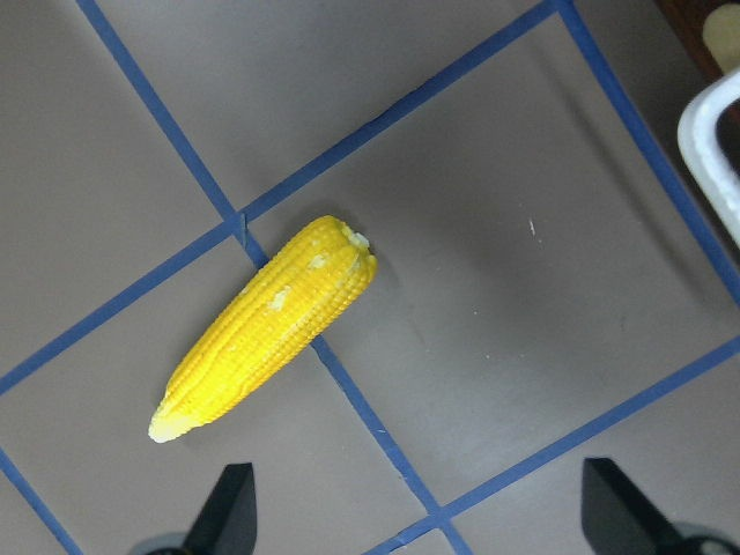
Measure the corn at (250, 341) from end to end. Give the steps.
True size ≈ 20.1 cm
Edges: (153, 439), (358, 233)
Apparent size = √((358 - 153)² + (439 - 233)²) = 291 px
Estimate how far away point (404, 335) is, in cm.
37.0
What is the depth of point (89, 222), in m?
0.36
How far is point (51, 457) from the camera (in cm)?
40.6
